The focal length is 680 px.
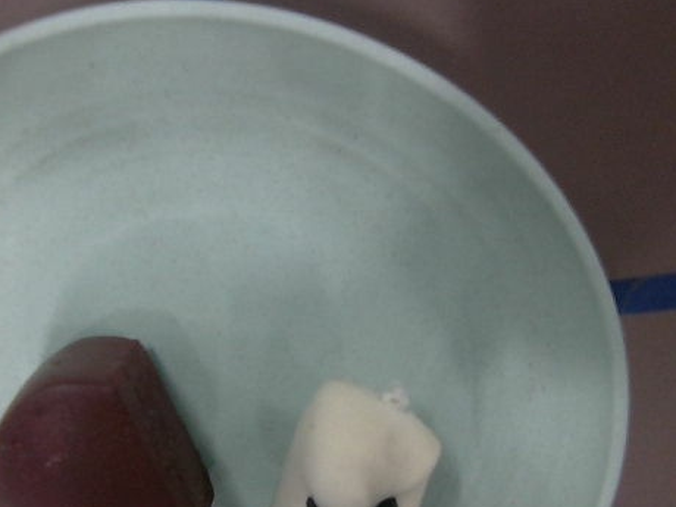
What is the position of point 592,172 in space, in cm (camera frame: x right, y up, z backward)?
(6.2, 1.9, -17.0)

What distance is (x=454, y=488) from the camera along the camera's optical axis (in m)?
0.19

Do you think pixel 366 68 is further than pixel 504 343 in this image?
No

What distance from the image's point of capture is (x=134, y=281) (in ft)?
0.56

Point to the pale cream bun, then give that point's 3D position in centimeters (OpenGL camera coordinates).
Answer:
(360, 447), at (0.6, -4.7, -16.3)

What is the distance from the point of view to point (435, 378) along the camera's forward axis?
0.18m

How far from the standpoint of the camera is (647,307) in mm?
179

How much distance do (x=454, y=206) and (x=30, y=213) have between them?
102 mm

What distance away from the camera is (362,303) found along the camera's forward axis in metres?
0.17

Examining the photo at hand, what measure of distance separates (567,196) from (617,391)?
4.8cm

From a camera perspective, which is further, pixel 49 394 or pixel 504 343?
pixel 504 343

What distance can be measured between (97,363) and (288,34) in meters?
0.08

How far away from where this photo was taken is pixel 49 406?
14.2 cm

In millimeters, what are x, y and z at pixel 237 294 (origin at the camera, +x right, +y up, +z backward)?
(-26, -10, -171)

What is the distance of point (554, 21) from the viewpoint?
16.0 cm

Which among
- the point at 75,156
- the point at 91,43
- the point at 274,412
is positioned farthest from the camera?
the point at 274,412

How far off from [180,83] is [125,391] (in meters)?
0.07

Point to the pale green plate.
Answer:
(266, 146)

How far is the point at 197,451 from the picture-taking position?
18.0 centimetres

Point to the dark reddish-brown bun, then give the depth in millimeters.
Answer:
[96, 476], 143 millimeters
